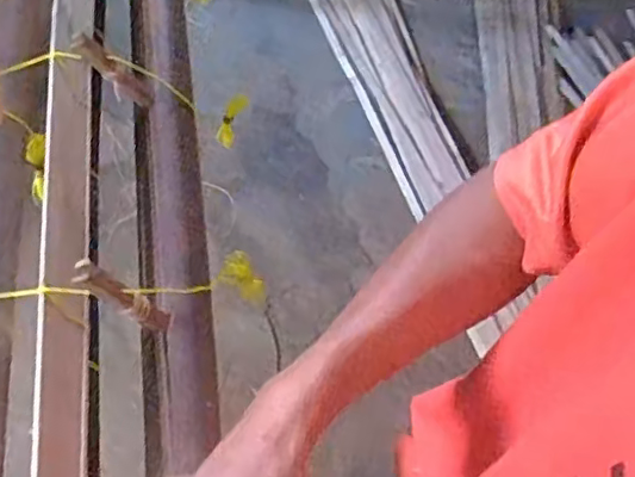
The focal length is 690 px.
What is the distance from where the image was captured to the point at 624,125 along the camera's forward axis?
0.329 m

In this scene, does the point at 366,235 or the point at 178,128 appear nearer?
the point at 178,128

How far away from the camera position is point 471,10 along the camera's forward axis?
1.603 meters

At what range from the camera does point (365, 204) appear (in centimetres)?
145.6

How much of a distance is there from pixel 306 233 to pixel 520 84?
669mm

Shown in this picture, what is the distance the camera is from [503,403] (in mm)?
393

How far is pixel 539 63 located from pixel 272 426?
4.967 feet

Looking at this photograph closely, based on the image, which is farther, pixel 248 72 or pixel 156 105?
pixel 248 72

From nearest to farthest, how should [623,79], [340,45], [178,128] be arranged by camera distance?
[623,79]
[178,128]
[340,45]

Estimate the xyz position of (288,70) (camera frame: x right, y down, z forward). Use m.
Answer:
(-0.069, -0.402, 1.624)

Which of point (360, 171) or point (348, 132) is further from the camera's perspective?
point (348, 132)

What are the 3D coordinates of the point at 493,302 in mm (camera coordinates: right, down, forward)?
(97, 35, 394)

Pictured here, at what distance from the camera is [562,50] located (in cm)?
165.0

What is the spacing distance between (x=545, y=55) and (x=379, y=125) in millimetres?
437

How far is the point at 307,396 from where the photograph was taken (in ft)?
1.069

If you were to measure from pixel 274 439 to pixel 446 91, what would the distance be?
4.840ft

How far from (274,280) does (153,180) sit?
0.931 m

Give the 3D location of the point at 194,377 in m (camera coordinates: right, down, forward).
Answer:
(-0.079, 0.089, 0.442)

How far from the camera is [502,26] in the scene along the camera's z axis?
5.322 ft

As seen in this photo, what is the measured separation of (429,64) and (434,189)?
336mm

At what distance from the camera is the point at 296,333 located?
4.532 ft

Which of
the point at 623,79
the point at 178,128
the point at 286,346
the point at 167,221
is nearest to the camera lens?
the point at 623,79

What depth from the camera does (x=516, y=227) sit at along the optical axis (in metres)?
0.373
